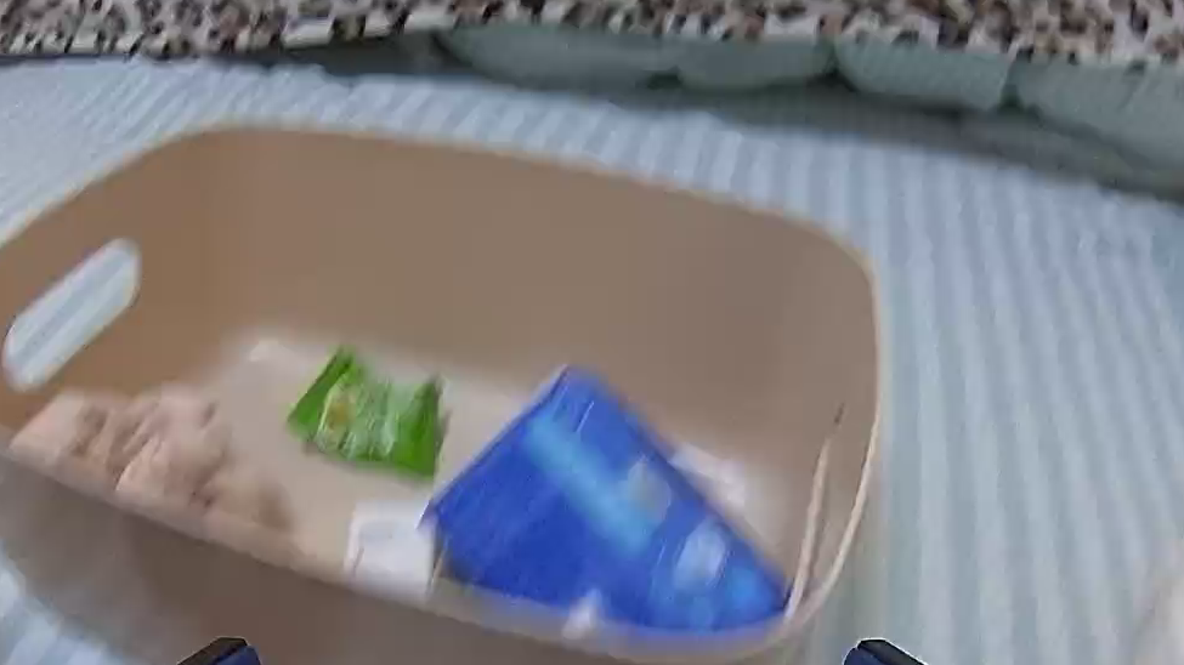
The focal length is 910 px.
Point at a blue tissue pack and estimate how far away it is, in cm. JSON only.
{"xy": [605, 522], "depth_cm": 25.6}
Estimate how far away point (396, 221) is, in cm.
37.0
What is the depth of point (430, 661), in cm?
19.7
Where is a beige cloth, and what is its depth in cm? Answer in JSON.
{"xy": [145, 449], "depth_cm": 29.5}
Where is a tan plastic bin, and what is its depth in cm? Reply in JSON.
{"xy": [279, 620], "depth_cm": 20.8}
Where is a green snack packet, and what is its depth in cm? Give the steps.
Pixel: (368, 414)
Opposite edges: (304, 391), (442, 440)
Apparent span = √((442 − 304)² + (440 − 391)²) = 146 px
Actual span ≈ 6.4 cm
Distance = focal length × actual span ÷ apparent span = 910 × 6.4 ÷ 146 = 39.9 cm
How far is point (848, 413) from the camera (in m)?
0.27
